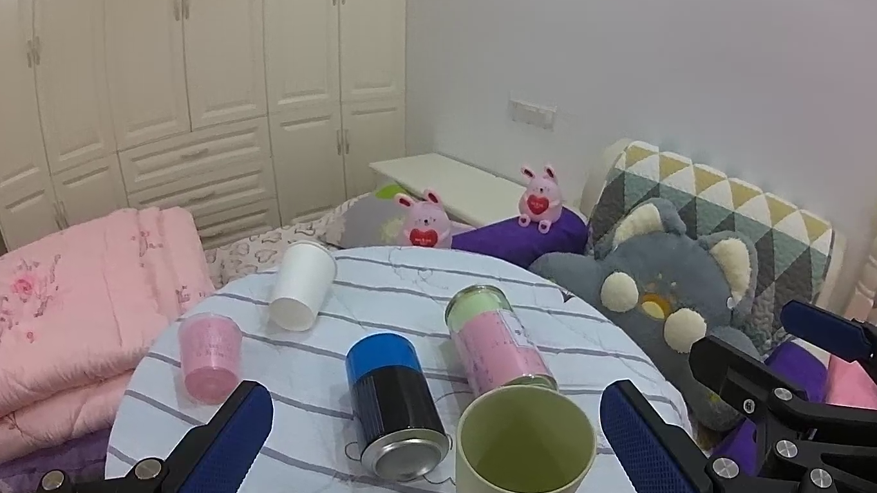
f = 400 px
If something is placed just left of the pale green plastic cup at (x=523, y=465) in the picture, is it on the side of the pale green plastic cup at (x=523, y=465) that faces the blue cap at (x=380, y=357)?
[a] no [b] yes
[b]
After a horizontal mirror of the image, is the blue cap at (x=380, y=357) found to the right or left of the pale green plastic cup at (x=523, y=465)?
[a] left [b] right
[b]
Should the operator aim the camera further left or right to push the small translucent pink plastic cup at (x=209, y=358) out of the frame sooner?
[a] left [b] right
[b]
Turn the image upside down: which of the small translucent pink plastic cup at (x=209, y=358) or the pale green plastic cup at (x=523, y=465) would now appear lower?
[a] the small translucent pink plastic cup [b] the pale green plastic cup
[a]
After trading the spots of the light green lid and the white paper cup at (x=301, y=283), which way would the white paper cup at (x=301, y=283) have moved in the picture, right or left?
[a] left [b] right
[b]
